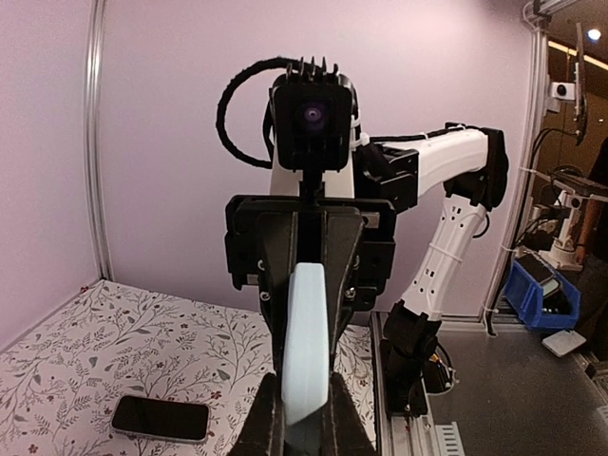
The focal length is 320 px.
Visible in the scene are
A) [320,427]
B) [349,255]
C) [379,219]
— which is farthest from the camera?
[379,219]

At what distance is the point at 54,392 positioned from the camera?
0.380 m

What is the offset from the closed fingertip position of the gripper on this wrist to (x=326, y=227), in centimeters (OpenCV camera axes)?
(1.2, -5.0, 6.8)

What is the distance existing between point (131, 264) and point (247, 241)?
0.751 meters

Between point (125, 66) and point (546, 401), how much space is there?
1.158m

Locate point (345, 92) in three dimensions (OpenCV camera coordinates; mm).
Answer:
(19, -57, 133)

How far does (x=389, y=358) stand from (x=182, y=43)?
0.766 m

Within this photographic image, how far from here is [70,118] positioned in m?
0.619

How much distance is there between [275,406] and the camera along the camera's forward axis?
73 millimetres

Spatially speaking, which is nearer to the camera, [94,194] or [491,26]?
[491,26]

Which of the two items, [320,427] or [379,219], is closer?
[320,427]

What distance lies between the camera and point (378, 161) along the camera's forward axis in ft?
0.879

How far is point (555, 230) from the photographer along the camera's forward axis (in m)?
1.002

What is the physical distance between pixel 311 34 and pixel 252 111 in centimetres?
20.1

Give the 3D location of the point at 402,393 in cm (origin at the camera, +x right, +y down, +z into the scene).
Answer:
(16.9, 28.5, 47.2)

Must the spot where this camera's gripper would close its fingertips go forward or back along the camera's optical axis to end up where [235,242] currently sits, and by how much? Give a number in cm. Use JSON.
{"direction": "forward", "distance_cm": 9.6}

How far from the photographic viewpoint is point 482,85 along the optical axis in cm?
55.3

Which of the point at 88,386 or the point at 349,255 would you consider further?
the point at 88,386

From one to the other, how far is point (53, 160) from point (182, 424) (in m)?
0.627

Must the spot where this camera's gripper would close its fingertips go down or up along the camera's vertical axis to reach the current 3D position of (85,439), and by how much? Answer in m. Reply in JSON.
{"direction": "down", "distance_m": 0.258}

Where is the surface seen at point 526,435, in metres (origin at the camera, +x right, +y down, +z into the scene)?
(0.370, 0.348, 0.361)

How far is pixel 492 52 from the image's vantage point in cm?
52.8

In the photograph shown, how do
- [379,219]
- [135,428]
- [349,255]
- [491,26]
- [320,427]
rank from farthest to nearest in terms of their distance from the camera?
[491,26], [135,428], [379,219], [349,255], [320,427]

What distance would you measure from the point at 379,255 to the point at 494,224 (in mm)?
589

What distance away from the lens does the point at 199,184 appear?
70.0 centimetres

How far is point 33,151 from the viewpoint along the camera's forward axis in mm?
522

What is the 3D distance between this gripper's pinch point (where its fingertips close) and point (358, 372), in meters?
0.507
